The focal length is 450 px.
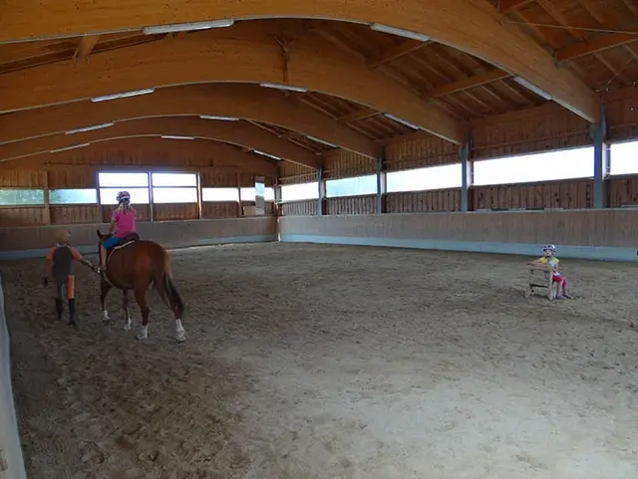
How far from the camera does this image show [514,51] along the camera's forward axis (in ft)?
31.3

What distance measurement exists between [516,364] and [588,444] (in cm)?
135

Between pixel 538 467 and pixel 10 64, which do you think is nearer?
pixel 538 467

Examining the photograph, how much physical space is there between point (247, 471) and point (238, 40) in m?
9.89

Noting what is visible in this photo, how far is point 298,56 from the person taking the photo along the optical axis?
1097 cm

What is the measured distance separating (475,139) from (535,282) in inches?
344

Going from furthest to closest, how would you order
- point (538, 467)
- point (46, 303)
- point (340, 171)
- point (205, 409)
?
point (340, 171) > point (46, 303) > point (205, 409) > point (538, 467)

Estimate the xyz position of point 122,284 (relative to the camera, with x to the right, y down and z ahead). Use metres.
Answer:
(-2.36, 0.54, 5.36)

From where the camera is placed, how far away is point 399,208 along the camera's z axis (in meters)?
18.1

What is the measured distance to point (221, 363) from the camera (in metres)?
4.18

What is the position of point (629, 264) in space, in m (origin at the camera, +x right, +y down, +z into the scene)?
(7.24, 0.58, 10.43)

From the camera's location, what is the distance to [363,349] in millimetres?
4516

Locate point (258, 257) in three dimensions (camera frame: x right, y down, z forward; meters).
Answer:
(-2.00, 0.59, 14.81)

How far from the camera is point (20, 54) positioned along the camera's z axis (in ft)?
26.3

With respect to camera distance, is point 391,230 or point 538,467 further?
point 391,230

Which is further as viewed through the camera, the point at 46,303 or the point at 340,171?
the point at 340,171

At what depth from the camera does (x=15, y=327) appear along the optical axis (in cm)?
586

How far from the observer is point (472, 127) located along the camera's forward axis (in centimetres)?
1527

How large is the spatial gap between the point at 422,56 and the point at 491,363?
1026 centimetres

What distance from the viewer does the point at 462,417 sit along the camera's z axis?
2.96 metres

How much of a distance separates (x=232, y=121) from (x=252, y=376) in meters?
17.0

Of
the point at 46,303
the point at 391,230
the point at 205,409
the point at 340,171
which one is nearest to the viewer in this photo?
the point at 205,409

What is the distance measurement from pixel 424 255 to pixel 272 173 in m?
13.1
